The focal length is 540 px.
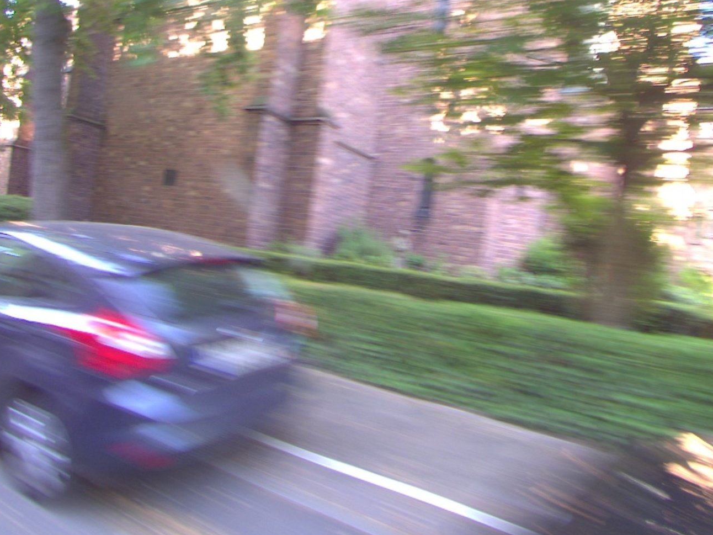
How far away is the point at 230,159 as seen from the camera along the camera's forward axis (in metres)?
17.8

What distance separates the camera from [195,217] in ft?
60.9

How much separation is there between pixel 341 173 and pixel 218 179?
13.7 feet

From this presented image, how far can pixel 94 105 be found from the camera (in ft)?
70.1

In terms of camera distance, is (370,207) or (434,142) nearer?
(434,142)

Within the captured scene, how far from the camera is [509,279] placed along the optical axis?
15.9 metres

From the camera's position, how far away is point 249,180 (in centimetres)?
1571

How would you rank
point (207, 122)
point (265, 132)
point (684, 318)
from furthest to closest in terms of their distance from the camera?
point (207, 122)
point (265, 132)
point (684, 318)

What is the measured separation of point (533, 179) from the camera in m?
9.49

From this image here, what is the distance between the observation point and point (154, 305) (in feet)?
9.63

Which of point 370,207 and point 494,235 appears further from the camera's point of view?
point 370,207

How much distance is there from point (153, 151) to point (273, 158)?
6297 mm

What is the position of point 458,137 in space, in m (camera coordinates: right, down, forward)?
(1.02, -1.24, 5.40)

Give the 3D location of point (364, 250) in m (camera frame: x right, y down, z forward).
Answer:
(0.24, -0.48, 15.92)

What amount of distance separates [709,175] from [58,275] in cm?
894

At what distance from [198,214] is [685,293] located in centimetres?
1661

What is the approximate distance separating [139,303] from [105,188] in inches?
807

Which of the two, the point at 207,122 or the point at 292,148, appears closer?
the point at 292,148

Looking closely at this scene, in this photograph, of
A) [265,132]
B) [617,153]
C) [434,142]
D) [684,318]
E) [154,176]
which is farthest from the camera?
[154,176]

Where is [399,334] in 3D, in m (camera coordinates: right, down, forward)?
(0.44, 0.66, 5.55)

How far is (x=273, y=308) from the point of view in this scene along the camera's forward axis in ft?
11.8

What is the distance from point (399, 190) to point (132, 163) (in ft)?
33.0

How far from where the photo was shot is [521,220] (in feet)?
63.6
